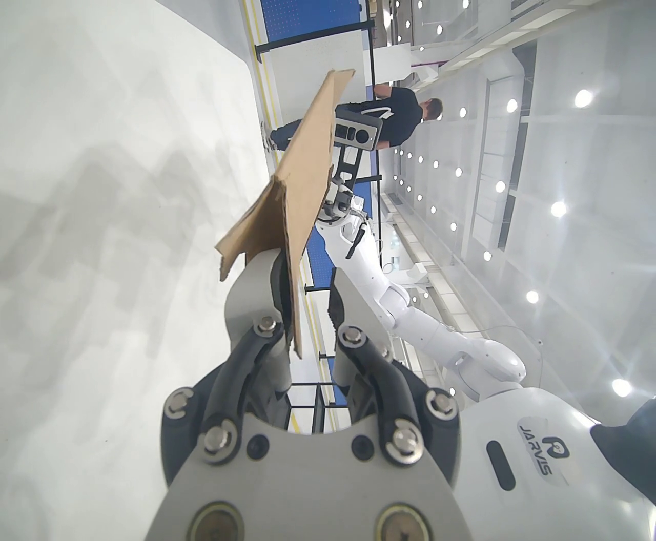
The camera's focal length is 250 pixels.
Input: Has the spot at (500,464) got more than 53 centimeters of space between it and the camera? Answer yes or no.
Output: No.
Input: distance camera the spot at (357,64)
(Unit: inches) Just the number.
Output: 94.9
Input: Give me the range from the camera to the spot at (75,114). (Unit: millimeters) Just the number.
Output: 164
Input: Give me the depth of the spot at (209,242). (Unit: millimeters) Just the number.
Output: 345
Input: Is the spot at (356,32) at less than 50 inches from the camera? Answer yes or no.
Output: No.
